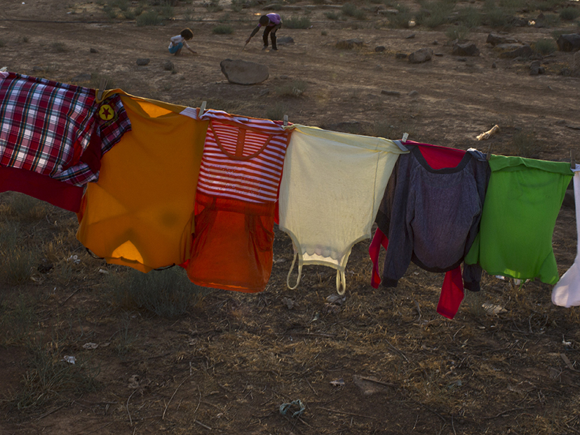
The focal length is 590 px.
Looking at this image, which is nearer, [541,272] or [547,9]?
[541,272]

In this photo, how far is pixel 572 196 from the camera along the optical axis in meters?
7.07

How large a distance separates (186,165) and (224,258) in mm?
589

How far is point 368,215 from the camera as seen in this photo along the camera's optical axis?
138 inches

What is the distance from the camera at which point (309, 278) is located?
5.90 metres

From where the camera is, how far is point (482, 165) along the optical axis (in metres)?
3.31

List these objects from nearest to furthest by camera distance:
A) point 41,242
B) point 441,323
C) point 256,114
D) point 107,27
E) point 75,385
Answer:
point 75,385 → point 441,323 → point 41,242 → point 256,114 → point 107,27

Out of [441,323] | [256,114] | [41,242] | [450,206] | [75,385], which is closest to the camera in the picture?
[450,206]

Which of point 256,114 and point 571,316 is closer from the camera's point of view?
point 571,316

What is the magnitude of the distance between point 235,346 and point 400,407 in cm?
141

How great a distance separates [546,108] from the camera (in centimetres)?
1121

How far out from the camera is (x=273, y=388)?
4.41m

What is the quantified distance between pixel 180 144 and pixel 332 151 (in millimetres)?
892

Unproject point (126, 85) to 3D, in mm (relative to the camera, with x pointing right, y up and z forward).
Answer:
(-3365, 2712, 12122)

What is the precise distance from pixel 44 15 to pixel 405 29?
40.7 feet

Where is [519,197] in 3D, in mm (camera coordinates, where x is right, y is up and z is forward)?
(1293, 113, 3292)

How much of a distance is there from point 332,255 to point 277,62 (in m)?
11.6

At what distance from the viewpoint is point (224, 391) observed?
14.3 ft

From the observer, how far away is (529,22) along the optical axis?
19.5 meters

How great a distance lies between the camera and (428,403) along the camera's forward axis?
4264mm

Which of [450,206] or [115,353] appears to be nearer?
[450,206]

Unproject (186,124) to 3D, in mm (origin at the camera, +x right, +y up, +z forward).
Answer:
(-610, 547, 3459)

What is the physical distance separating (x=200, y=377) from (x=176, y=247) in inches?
55.7
